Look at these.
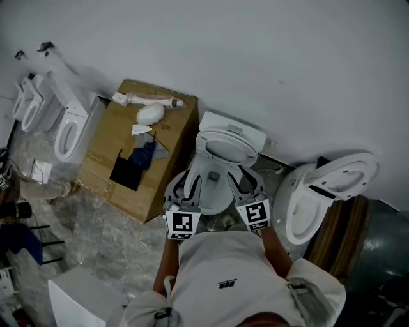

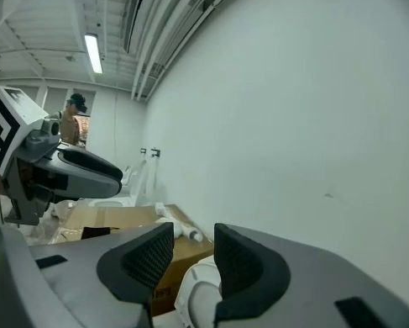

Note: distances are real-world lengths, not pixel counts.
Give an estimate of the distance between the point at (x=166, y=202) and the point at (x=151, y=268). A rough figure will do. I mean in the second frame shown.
1266 millimeters
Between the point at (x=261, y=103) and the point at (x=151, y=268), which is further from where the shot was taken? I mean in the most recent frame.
The point at (x=261, y=103)
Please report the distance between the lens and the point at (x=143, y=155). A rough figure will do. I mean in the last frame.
2516 millimeters
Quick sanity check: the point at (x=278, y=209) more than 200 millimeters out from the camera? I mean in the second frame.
Yes
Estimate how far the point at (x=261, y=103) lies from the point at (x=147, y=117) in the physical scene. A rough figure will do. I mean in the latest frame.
2948 millimeters
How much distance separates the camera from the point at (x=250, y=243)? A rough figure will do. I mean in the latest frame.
65 millimeters
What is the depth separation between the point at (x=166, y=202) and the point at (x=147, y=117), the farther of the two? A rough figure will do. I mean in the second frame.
1561 millimeters
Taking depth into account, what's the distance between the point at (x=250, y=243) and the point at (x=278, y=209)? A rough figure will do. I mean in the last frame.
435 millimeters
